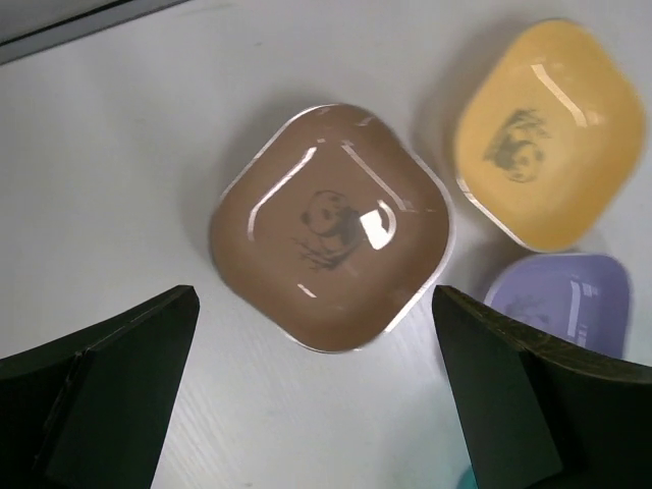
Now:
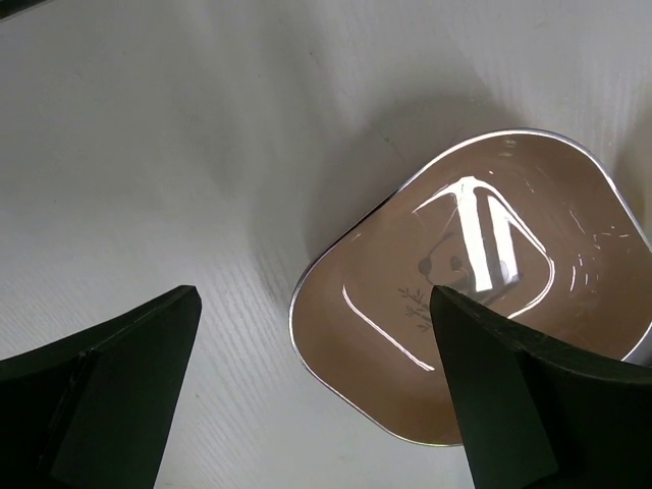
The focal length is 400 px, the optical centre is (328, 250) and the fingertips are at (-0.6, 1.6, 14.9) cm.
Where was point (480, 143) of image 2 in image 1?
[304, 117]
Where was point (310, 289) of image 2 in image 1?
[223, 229]
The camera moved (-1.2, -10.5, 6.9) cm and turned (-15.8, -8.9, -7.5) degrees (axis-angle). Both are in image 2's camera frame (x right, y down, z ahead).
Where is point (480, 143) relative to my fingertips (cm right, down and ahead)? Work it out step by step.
In image 1: (304, 117)
Lens distortion: small
Without the rotation = (304, 117) rotated by (15.8, 8.9, 7.5) degrees = (396, -21)
Disparity in y = -21 − 143 = -164 px
Pixels from centre = -21 − 250 = -271 px
Depth = (focal length × move down − pixels from centre × move ahead) ÷ disparity = (400 × (-10.5) − (-271) × 6.9) ÷ (-164) = (-4200 − (-1869.9)) ÷ (-164) = -2330.1 ÷ (-164) = 14.2 cm
Right of the camera = (x − centre x) × depth ÷ focal length = (480 − 328) × 14.2 ÷ 400 = 5.4 cm
Down from the camera = (y − centre y) × depth ÷ focal length = (143 − 250) × 14.2 ÷ 400 = -3.8 cm
From the fingertips = (right, down, depth) − fingertips = (5.4, -3.8, 14.2) − (-0.6, 1.6, 14.9) = (6.0, -5.4, -0.7) cm
Between the fingers? no
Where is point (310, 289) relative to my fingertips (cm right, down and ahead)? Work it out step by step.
In image 1: (223, 229)
Lens distortion: small
Without the rotation = (223, 229) rotated by (15.8, 8.9, 7.5) degrees = (294, 106)
Disparity in y = 106 − 289 = -183 px
Pixels from centre = 106 − 250 = -144 px
Depth = (focal length × move down − pixels from centre × move ahead) ÷ disparity = (400 × (-10.5) − (-144) × 6.9) ÷ (-183) = (-4200 − (-993.6)) ÷ (-183) = -3206.4 ÷ (-183) = 17.5 cm
Right of the camera = (x − centre x) × depth ÷ focal length = (310 − 328) × 17.5 ÷ 400 = -0.8 cm
Down from the camera = (y − centre y) × depth ÷ focal length = (289 − 250) × 17.5 ÷ 400 = 1.7 cm
From the fingertips = (right, down, depth) − fingertips = (-0.8, 1.7, 17.5) − (-0.6, 1.6, 14.9) = (-0.2, 0.1, 2.6) cm
Between the fingers? no
